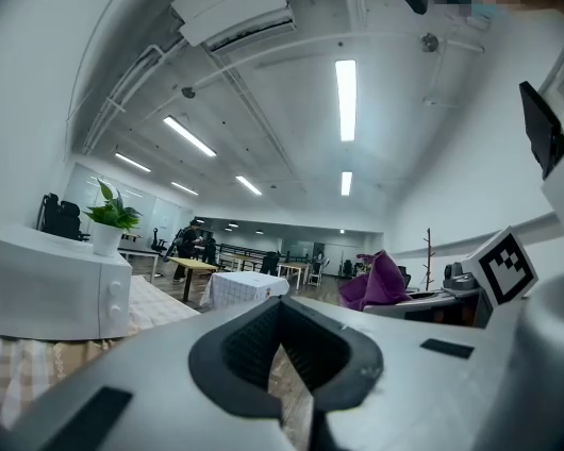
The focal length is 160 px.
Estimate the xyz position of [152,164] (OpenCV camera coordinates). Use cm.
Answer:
(-445.7, -208.5, 437.9)

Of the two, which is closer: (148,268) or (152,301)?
(152,301)

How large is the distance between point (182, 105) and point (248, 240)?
4.427 metres

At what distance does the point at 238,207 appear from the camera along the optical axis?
220.56 inches

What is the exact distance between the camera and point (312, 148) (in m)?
3.210

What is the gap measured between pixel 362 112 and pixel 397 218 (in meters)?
3.253

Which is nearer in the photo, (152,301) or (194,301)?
(152,301)

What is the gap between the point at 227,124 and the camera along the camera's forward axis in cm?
300.3

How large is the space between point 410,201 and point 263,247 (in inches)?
180.39

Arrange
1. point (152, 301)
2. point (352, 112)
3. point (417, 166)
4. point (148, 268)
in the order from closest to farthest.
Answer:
point (152, 301) → point (352, 112) → point (417, 166) → point (148, 268)

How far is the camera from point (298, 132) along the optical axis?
2.820 meters

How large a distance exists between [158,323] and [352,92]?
2.303 metres

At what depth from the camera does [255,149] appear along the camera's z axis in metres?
3.765

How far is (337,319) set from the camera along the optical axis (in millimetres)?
74

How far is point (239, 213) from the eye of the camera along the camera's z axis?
5.574m

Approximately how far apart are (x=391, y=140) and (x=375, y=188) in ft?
6.374

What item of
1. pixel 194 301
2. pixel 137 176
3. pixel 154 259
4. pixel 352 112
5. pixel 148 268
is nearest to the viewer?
pixel 352 112

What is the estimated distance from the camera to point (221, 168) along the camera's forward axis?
499.2 centimetres

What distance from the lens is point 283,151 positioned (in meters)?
3.437

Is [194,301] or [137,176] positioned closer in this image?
[194,301]

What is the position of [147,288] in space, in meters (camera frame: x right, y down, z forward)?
(-0.821, 0.401, 0.776)

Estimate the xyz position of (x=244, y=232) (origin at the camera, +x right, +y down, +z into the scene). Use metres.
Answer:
(-1.351, 0.253, 5.650)

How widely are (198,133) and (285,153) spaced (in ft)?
7.380
